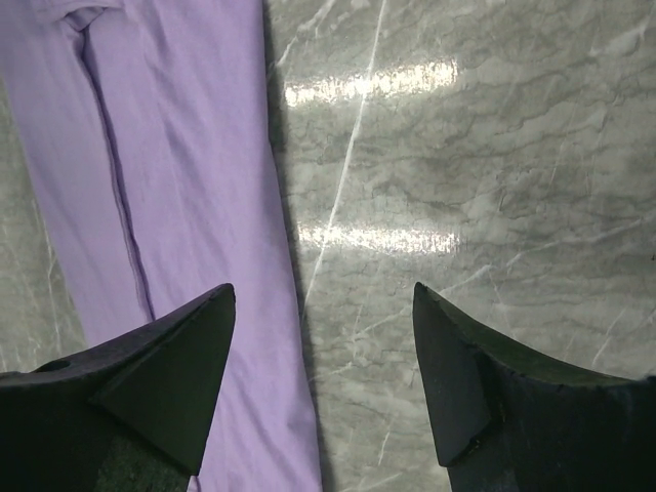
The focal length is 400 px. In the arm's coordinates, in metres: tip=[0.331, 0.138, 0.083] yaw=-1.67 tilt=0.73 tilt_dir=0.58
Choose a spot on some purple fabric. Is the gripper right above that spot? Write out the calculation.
Purple fabric: at (137, 96)
Going straight down, the gripper lands at: (395, 239)
Gap right in the picture ≈ -0.177 m
Gap up in the picture ≈ 0.072 m
Picture right, in the arm's axes = (cos(yaw), sin(yaw)) = (cos(-1.67), sin(-1.67)) = (-0.099, -0.995)
Picture up, in the arm's axes = (-sin(yaw), cos(yaw)) = (0.995, -0.099)
Move = gap right × picture right + gap up × picture up = -0.177 × (-0.099, -0.995) + 0.072 × (0.995, -0.099) = (0.089, 0.169) m
Target = tip + move = (0.331, 0.138) + (0.089, 0.169) = (0.420, 0.307) m
Distance to move = √(0.089² + 0.169²) = 0.191 m
Lined up (within 0.02 m)? 0.191 ≥ 0.02, so no
